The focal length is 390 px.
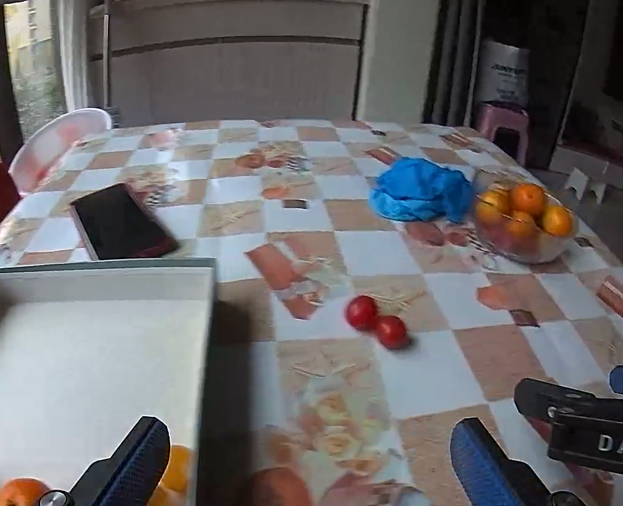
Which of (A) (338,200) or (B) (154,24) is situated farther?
(B) (154,24)

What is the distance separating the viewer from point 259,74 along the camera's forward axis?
59.69 inches

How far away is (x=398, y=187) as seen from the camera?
40.5 centimetres

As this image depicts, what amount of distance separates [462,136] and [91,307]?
0.666 metres

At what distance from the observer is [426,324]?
27.2 centimetres

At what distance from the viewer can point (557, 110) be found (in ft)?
6.352

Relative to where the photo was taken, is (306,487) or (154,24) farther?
(154,24)

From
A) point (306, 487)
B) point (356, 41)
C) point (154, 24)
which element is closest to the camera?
point (306, 487)

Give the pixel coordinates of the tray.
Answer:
[197,363]

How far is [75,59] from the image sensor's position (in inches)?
49.63

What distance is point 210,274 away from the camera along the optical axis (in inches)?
10.35

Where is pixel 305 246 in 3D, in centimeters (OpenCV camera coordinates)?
(-0.5, -0.6, 34.2)

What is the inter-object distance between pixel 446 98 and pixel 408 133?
1.082 m

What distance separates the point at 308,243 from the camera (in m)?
0.347

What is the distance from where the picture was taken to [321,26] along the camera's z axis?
4.679 ft

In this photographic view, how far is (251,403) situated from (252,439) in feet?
0.076

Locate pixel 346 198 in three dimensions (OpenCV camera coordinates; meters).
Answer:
(0.038, -0.060, 0.425)

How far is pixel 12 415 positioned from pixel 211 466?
0.453 ft
